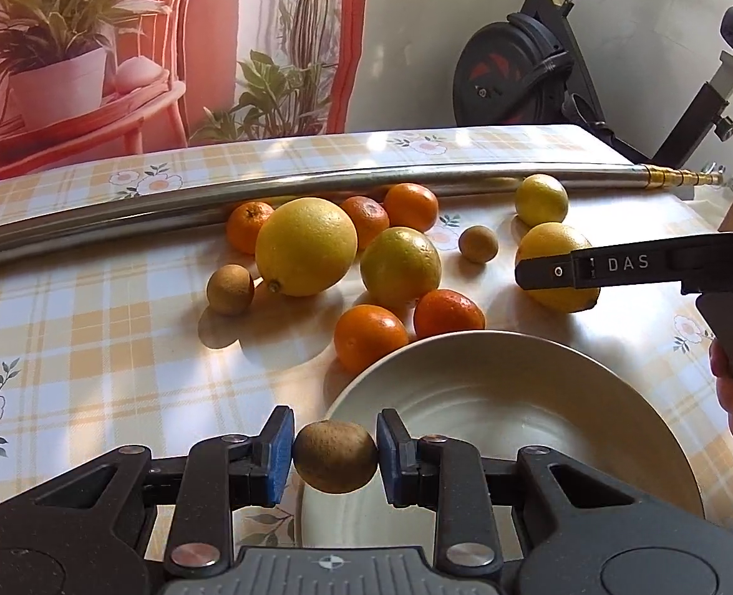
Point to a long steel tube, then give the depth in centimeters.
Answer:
(122, 217), 27.2 centimeters

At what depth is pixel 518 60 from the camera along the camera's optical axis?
3.706ft

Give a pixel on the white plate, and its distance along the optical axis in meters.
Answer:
(498, 378), 0.232 meters

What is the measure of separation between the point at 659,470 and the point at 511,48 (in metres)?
1.259

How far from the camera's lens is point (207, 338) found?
24.0 cm

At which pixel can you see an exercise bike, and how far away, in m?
[546,60], 1.023 m

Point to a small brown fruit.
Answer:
(334, 456)

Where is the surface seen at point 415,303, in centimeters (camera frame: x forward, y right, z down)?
(26.2, 2.8, 0.3)

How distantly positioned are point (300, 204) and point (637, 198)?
41.3 cm

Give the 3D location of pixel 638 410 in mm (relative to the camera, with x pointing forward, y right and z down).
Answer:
(213, 146, 59)

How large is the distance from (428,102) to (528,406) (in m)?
1.488

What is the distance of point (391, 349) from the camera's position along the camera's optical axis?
224mm

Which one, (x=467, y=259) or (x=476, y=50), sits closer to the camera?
(x=467, y=259)

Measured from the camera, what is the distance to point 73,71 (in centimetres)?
44.8

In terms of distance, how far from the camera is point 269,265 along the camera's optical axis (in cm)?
24.4

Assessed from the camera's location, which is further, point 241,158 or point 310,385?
point 241,158

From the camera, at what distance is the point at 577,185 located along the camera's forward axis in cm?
42.8

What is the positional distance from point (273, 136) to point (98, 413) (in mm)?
783

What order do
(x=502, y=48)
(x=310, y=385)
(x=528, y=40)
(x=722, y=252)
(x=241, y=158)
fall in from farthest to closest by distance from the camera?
1. (x=502, y=48)
2. (x=528, y=40)
3. (x=241, y=158)
4. (x=310, y=385)
5. (x=722, y=252)

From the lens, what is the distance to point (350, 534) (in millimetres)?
167

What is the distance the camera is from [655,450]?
0.200 metres
